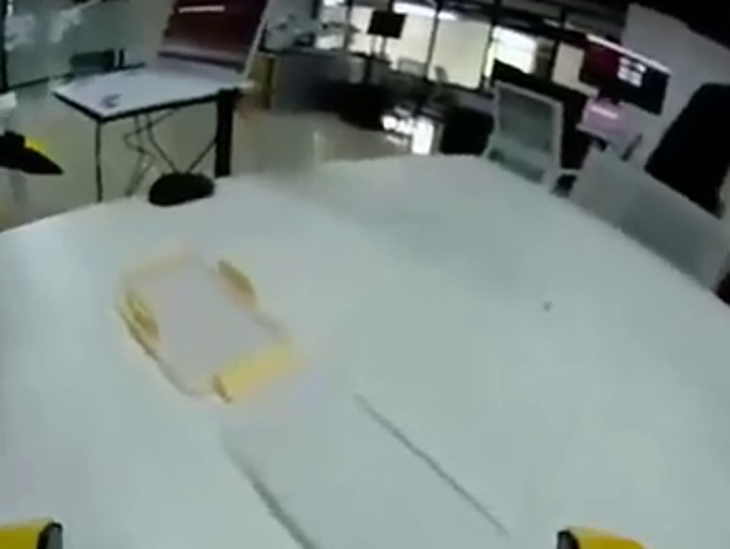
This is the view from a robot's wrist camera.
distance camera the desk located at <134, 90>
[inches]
It's 24.0 in away.

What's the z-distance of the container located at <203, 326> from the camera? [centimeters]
About 36.6 cm from the camera.

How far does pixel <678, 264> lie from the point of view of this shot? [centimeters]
About 88.7 cm from the camera.

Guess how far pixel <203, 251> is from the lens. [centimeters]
About 47.7 cm from the camera.

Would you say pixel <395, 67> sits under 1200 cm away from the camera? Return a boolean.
True

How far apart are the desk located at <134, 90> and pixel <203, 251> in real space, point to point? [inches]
Approximately 14.3 in.

